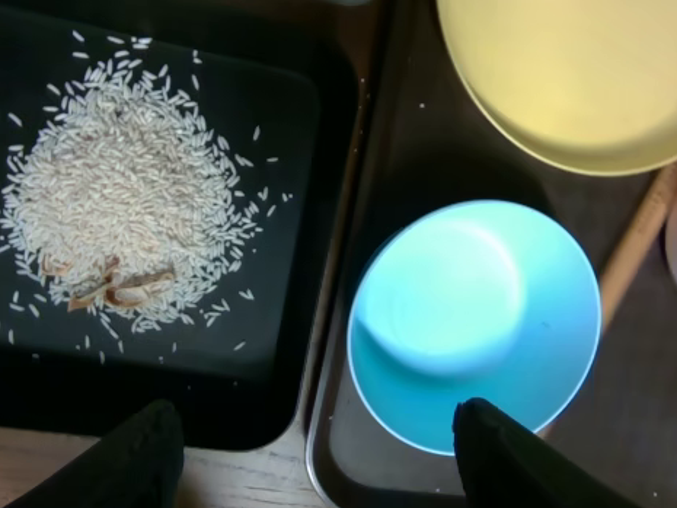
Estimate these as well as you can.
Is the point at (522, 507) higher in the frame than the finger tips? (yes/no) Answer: No.
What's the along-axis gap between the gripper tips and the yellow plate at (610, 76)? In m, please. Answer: Roughly 0.192 m ahead of the tips.
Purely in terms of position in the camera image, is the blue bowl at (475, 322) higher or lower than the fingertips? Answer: The blue bowl at (475, 322) is higher in the camera image.
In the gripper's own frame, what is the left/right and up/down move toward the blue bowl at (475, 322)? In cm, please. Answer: Go 8.9 cm right and 7.5 cm down.
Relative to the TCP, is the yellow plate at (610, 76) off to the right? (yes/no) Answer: yes
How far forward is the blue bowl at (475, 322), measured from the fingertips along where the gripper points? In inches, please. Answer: 5.8 in along the approach axis.
